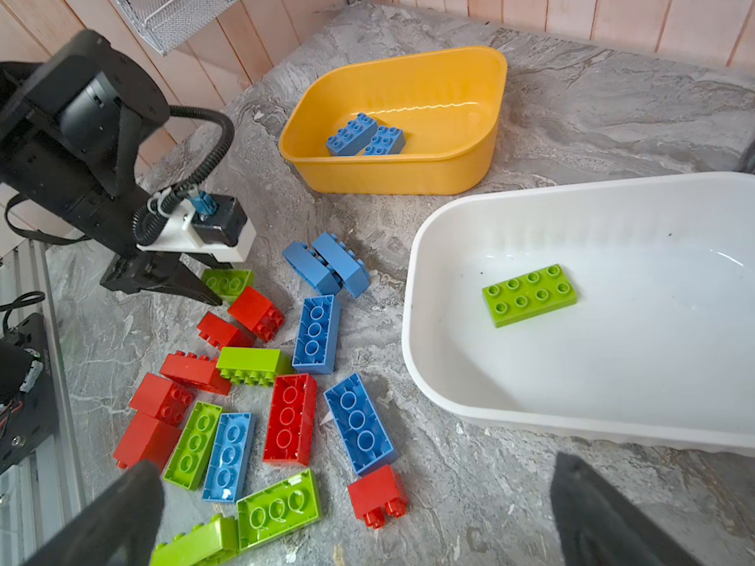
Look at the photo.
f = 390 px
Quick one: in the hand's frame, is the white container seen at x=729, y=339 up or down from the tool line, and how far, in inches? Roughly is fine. 3 down
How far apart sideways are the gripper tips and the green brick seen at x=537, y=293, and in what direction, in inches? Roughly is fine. 6 to the right
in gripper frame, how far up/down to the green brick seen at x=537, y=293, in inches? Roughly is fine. 3 down
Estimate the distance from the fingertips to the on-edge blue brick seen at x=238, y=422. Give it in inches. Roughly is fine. 11
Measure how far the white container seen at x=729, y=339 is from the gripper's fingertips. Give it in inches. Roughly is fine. 12
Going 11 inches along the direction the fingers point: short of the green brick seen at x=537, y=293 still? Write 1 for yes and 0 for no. 0
